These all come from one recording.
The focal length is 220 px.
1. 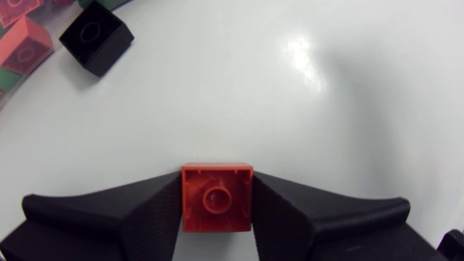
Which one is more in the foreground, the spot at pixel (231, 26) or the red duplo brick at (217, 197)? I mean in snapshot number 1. the red duplo brick at (217, 197)
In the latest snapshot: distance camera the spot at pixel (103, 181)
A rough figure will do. about 0.11 m
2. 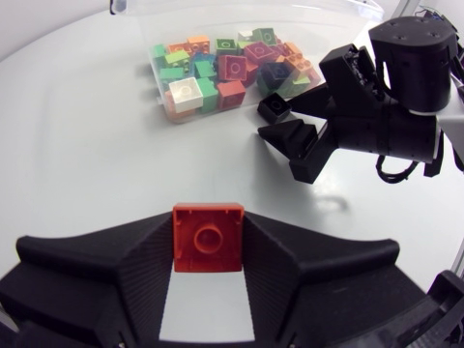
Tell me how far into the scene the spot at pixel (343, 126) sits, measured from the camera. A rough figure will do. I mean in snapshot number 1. about 0.13 m
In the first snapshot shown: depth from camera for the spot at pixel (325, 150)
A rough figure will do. about 0.12 m
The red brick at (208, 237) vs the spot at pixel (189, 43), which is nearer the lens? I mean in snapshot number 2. the red brick at (208, 237)
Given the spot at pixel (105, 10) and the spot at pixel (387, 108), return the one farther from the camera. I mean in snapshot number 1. the spot at pixel (387, 108)
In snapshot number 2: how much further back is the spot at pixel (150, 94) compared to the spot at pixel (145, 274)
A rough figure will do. about 0.21 m
